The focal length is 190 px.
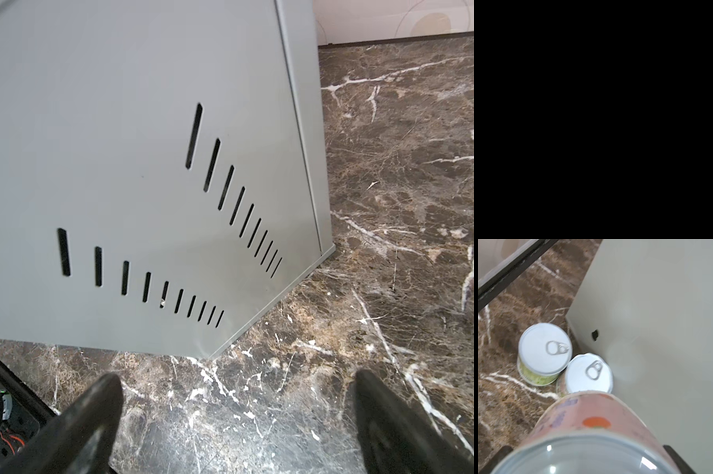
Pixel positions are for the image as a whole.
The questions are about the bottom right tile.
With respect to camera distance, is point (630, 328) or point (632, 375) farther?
point (632, 375)

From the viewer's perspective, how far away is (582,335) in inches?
13.17

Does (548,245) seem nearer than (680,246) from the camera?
No

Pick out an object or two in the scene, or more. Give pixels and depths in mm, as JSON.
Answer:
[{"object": "green can", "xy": [544, 355], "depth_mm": 260}, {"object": "pink can", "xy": [589, 373], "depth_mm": 279}]

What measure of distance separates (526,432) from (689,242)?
0.287 metres

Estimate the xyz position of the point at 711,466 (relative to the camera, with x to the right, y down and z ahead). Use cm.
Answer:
(12.1, 10.8, 20.6)

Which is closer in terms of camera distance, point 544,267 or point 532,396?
point 532,396

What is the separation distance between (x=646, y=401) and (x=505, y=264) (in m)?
0.394

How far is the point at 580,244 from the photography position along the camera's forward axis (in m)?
0.455

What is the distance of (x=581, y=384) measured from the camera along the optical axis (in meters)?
0.269

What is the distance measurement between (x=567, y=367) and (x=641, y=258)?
0.159 metres

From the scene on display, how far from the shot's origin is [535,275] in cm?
37.0

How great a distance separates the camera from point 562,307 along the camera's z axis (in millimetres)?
371

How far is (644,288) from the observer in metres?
0.200

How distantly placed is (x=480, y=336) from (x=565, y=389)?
16.2cm

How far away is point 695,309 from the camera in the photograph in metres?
0.165

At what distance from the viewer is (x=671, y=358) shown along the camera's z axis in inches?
7.93

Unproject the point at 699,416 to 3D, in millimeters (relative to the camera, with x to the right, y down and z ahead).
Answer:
(106, 57, 198)
